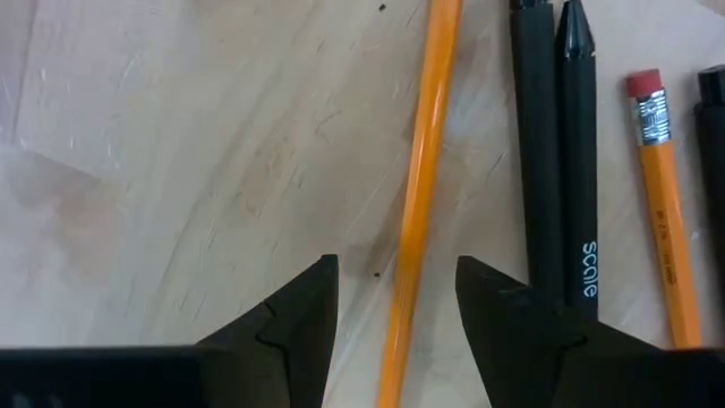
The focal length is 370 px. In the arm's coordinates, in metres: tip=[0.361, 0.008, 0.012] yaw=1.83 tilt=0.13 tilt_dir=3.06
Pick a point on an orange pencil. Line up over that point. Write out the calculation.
Orange pencil: pixel (646, 90)
Going straight down, the gripper lands at: (399, 270)
Gap right in the image ≈ 0.064 m
Gap up in the image ≈ 0.052 m
Image right, in the arm's axes = (cos(yaw), sin(yaw)) = (cos(1.83), sin(1.83)) = (-0.256, 0.967)
Image up, in the arm's axes = (-sin(yaw), cos(yaw)) = (-0.967, -0.256)
Move = gap right * image right + gap up * image up = 0.064 * (-0.256, 0.967) + 0.052 * (-0.967, -0.256) = (-0.067, 0.049) m
Target = tip + move = (0.361, 0.008) + (-0.067, 0.049) = (0.294, 0.057) m
Distance to move = sqrt((-0.067)^2 + 0.049^2) = 0.083 m
Lined up already (within 0.02 m)? 0.083 >= 0.02, so no
